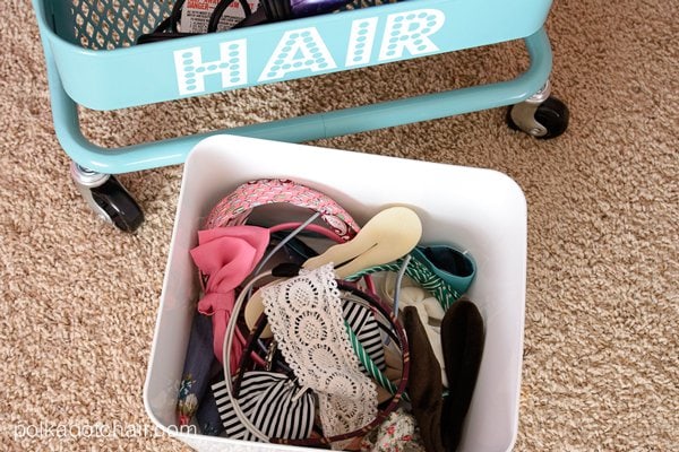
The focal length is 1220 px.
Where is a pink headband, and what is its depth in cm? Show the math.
Location: (280, 194)
Edges: (221, 200), (350, 215)
Size in the image = √((350 - 221)² + (215 - 200)²) = 130 px
Real size ≈ 11.0 cm
Depth = focal length × real size / size in the image = 1220 × 11.0 / 130 = 103.2 cm
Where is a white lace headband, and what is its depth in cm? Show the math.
Location: (321, 349)
Edges: (290, 279), (355, 428)
Size in the image = √((355 - 290)² + (428 - 279)²) = 163 px
Real size ≈ 13.4 cm
Depth = focal length × real size / size in the image = 1220 × 13.4 / 163 = 100.3 cm
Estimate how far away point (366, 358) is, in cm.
100.7
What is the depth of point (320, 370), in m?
1.002
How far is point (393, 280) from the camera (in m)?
1.080
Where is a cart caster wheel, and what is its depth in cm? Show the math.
Location: (108, 198)
Edges: (71, 165), (138, 226)
Size in the image = √((138 - 71)² + (226 - 165)²) = 91 px
Real size ≈ 8.4 cm
Depth = focal length × real size / size in the image = 1220 × 8.4 / 91 = 112.6 cm
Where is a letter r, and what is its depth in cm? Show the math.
Location: (411, 33)
Edges: (379, 51), (443, 14)
Size in the image = √((443 - 379)² + (51 - 14)²) = 74 px
Real size ≈ 5.6 cm
Depth = focal length × real size / size in the image = 1220 × 5.6 / 74 = 92.3 cm
